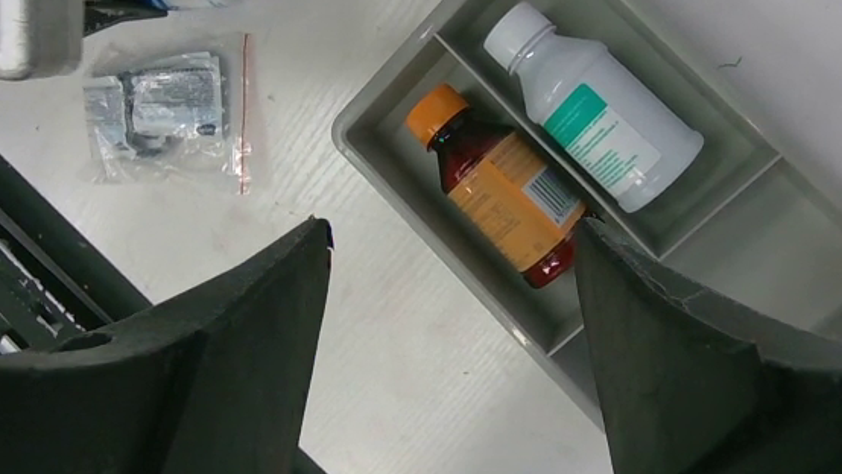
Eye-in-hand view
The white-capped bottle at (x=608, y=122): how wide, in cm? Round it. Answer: About 4 cm across.
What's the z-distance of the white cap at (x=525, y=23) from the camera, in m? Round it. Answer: Somewhere near 0.26 m.
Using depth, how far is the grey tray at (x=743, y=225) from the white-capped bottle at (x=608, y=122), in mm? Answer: Roughly 91 mm in a straight line.
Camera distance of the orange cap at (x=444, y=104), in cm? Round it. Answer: About 27 cm from the camera.
